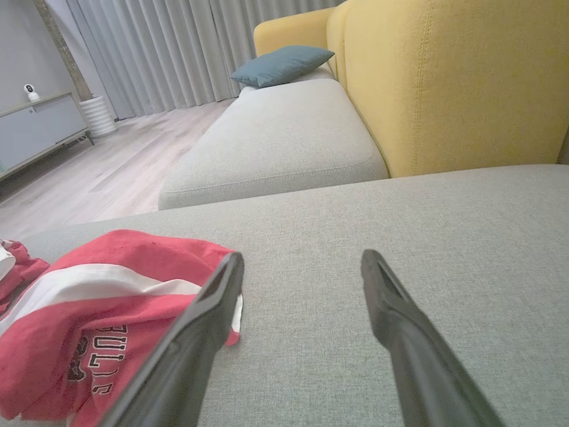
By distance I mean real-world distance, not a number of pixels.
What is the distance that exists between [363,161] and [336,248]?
0.383 m

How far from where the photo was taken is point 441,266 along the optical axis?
278 mm

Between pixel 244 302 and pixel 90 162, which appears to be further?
pixel 90 162

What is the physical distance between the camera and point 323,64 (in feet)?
6.392

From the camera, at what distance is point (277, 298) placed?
0.283 m

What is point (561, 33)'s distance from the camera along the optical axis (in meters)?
0.432

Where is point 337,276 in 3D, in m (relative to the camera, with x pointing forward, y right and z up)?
(0.292, 0.054, -0.065)

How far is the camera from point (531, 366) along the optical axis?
188 mm

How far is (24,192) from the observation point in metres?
2.109

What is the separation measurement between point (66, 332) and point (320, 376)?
0.613ft

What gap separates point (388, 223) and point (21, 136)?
2870 mm

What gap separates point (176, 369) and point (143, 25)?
4.229 meters

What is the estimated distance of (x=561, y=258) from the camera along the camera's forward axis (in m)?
0.259

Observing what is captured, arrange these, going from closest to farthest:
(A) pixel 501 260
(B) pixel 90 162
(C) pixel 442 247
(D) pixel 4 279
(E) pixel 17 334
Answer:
(E) pixel 17 334 → (A) pixel 501 260 → (C) pixel 442 247 → (D) pixel 4 279 → (B) pixel 90 162

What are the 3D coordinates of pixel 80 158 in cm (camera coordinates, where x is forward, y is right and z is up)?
(260.3, -175.9, 47.0)

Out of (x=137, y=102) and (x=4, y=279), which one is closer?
(x=4, y=279)

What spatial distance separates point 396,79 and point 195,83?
359.6cm

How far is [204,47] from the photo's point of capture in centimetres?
348.6

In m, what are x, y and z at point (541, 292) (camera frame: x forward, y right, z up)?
(0.233, 0.223, -0.068)

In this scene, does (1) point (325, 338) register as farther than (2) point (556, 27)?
No

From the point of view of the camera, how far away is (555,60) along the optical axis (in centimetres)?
45.1

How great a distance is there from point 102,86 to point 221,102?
1488mm

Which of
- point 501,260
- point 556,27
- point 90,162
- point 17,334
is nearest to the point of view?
point 17,334
